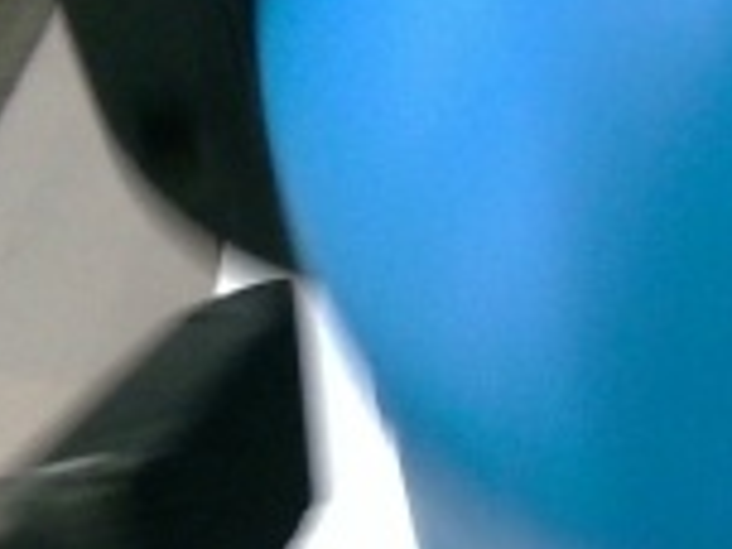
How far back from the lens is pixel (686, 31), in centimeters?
About 4.4 centimeters
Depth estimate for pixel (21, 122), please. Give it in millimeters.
About 1416 millimeters
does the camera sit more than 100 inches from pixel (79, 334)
Nope
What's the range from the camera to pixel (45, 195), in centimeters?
About 133.6 centimeters
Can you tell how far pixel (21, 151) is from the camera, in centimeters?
About 138.3 centimeters
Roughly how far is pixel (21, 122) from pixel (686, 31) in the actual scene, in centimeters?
About 144.8 centimeters
